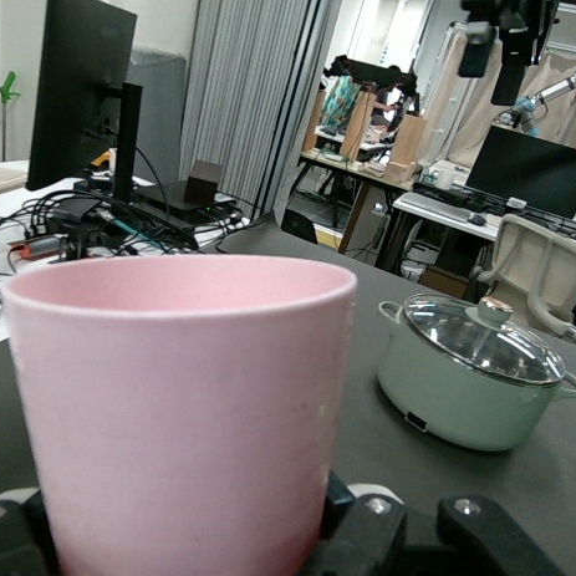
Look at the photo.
### If you stood where the camera is, facing the same way, which way, left or right, would you turn your head to look straight at the pink cup?
left

### Ignoring the half of the frame that the pink cup is missing from, which half remains to look at, left or right?
left

